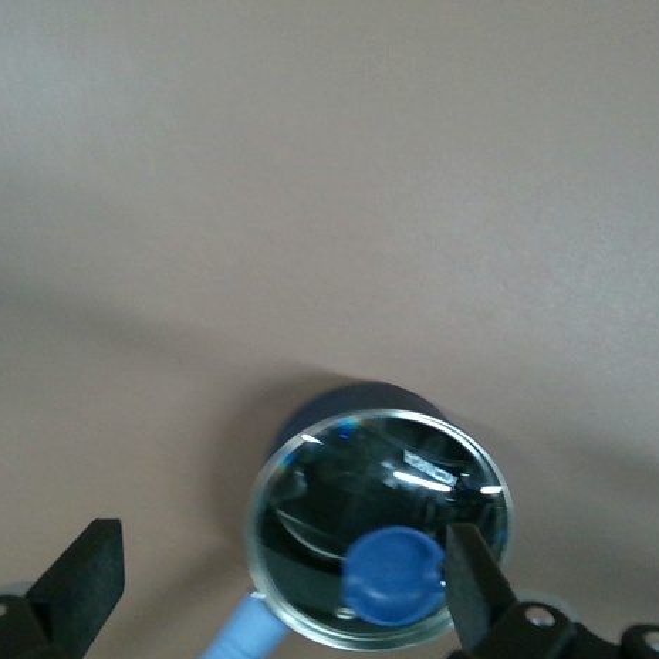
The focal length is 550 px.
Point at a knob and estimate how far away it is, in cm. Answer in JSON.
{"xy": [394, 577], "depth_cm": 30.8}
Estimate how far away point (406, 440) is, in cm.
37.5
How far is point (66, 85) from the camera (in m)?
0.37
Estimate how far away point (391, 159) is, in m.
0.39
